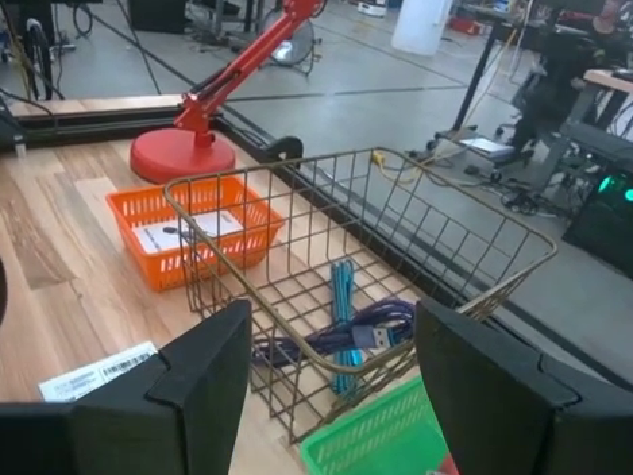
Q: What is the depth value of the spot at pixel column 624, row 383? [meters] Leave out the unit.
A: 1.679
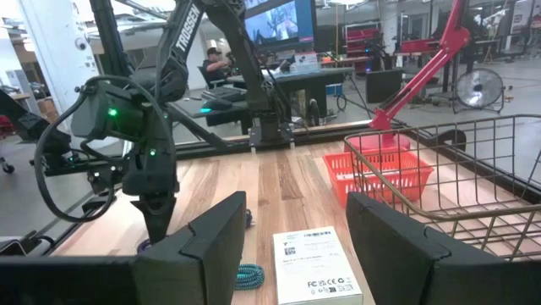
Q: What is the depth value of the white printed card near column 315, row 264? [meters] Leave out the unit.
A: 0.306
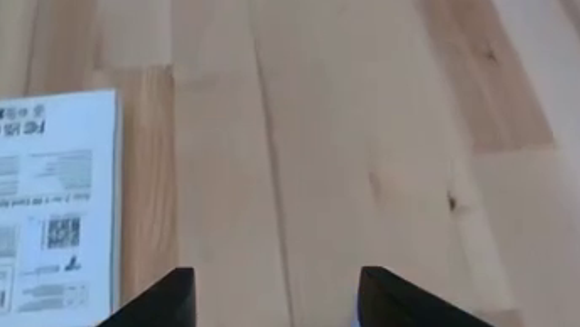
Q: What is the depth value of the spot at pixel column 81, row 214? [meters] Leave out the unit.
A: 0.222
